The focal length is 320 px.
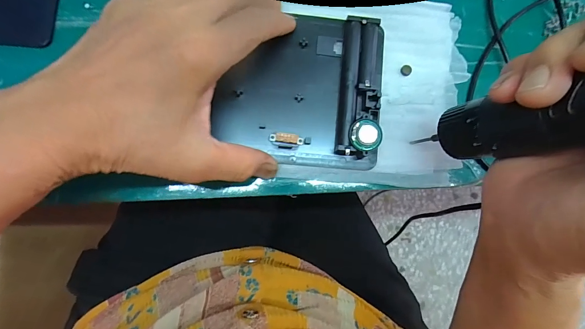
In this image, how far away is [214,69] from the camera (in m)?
0.176

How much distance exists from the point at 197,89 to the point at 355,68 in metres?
0.115

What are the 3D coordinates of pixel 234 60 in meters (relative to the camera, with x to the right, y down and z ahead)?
(-0.033, -0.060, 0.185)

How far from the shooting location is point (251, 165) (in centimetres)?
20.8

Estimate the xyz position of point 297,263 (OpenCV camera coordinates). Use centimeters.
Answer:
(0.5, 11.1, 36.0)

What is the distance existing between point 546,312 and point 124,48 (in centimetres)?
26.1

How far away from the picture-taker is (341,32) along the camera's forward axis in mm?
241

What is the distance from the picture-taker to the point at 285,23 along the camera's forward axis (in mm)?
220

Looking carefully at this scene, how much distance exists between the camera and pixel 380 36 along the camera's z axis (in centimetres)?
24.2

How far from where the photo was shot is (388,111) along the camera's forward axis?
24.1cm

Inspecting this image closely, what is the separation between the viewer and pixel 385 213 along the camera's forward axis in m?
0.983

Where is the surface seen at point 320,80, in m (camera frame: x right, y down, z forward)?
(0.021, -0.064, 0.241)

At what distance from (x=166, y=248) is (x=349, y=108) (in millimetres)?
284

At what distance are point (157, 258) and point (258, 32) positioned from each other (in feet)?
0.980

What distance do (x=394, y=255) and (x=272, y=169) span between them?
872 mm

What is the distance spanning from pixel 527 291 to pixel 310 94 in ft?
0.579

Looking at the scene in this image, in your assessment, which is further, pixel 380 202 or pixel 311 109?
pixel 380 202

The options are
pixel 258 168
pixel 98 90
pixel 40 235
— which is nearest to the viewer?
pixel 98 90

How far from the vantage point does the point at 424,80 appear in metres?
0.245

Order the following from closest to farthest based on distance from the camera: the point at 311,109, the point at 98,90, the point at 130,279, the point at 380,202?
the point at 98,90 → the point at 311,109 → the point at 130,279 → the point at 380,202

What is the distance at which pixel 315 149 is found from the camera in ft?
0.765

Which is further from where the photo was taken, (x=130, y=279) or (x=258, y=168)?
(x=130, y=279)
